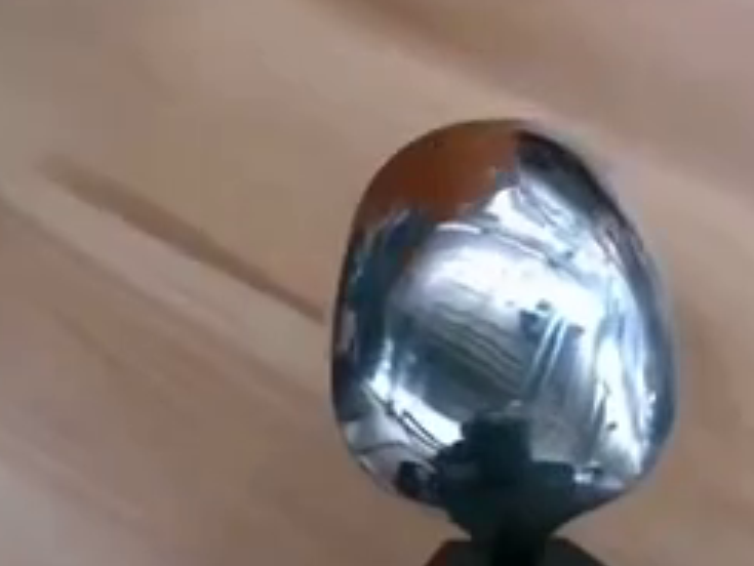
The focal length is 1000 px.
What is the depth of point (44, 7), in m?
0.180
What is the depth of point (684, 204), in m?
0.154
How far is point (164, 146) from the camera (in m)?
0.170
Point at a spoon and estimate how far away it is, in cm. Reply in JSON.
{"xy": [503, 361], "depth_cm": 10.6}
